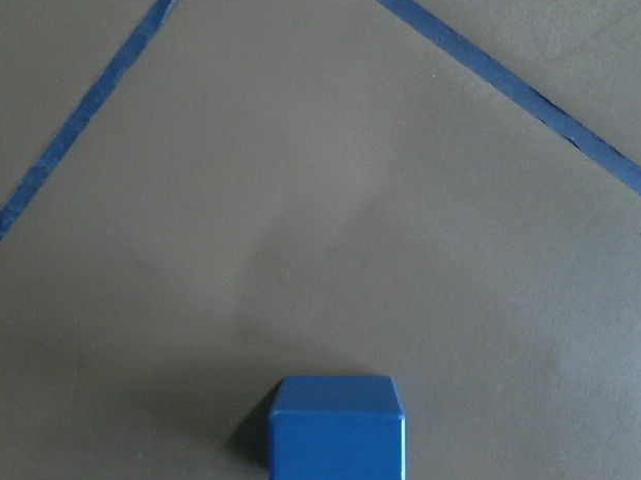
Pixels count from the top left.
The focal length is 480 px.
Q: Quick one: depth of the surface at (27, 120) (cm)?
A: 23 centimetres or so.
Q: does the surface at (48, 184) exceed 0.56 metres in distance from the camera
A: No
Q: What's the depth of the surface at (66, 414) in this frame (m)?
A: Close to 0.23 metres.
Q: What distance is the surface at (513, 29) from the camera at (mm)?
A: 221 millimetres, roughly.
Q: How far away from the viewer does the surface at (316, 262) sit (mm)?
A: 226 millimetres, roughly.
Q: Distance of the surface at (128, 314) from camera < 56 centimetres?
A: Yes
